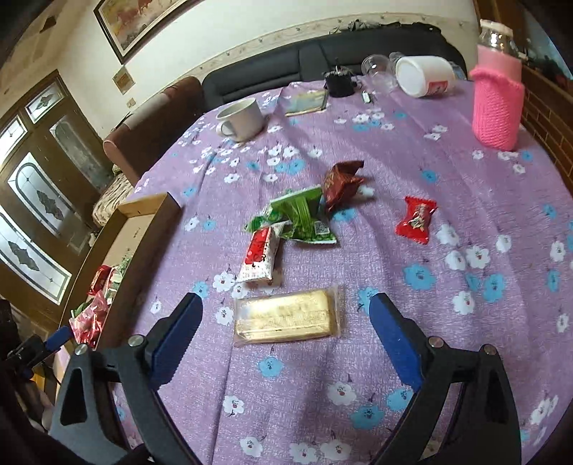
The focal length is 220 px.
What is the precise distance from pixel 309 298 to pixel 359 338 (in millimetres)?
49

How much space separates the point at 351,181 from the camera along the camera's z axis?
195 mm

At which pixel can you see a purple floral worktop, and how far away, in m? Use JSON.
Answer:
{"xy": [412, 118], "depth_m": 0.270}

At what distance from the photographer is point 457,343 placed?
0.10m

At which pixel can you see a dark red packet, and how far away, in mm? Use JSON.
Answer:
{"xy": [340, 184], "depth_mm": 199}

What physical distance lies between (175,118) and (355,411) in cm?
180.9

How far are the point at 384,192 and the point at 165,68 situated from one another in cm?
225.1

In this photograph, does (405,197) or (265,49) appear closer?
(405,197)

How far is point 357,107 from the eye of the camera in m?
0.34

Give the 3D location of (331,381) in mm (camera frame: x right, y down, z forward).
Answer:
(33, 102, 127)

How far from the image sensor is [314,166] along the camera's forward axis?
0.26 m

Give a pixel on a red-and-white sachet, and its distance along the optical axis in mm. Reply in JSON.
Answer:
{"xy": [259, 255], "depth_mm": 192}

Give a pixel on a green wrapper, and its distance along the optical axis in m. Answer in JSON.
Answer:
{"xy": [299, 214], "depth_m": 0.191}

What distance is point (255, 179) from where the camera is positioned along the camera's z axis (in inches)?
11.20

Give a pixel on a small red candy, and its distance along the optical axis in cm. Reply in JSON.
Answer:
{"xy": [415, 219], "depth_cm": 16.6}

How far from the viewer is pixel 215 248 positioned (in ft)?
0.80

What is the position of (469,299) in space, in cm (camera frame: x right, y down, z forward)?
(14.0, 4.8, 11.8)

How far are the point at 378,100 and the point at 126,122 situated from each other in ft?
4.77

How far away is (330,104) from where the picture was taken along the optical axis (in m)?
0.38

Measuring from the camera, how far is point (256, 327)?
0.16 meters

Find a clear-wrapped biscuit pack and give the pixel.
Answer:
[286, 316]

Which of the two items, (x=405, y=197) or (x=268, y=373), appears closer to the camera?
(x=268, y=373)

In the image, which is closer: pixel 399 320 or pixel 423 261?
pixel 399 320
